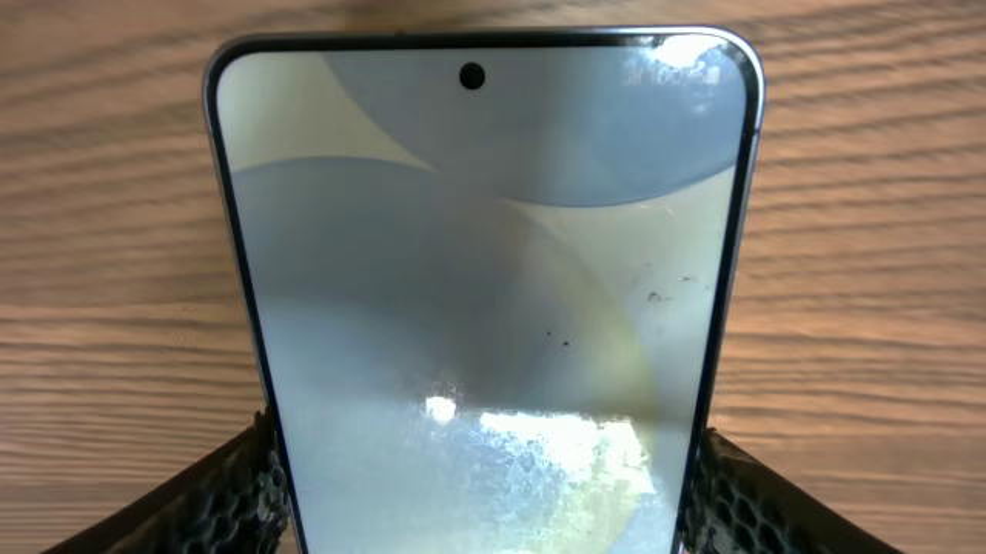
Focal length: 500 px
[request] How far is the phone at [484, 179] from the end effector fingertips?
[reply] 54 millimetres.
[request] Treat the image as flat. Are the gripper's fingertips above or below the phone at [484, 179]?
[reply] Below.
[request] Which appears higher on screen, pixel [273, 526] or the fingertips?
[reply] The fingertips.
